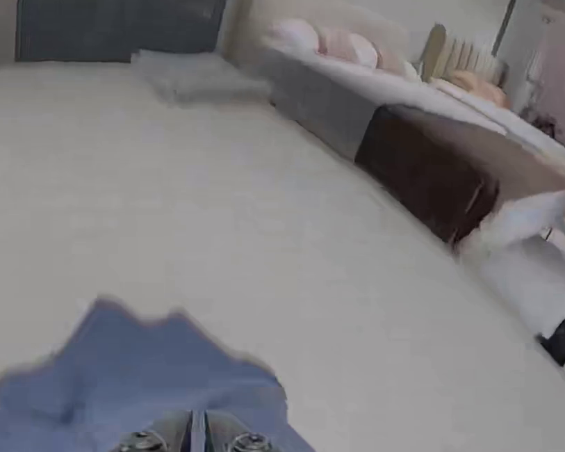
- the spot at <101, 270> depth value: 0.4 m.
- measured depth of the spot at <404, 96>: 2.1 m.
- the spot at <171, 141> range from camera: 0.7 m.
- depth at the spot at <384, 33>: 3.3 m.
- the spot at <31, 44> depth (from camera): 2.0 m.
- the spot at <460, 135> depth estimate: 1.7 m.
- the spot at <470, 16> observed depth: 4.1 m.
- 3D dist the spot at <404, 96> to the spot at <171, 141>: 1.7 m.
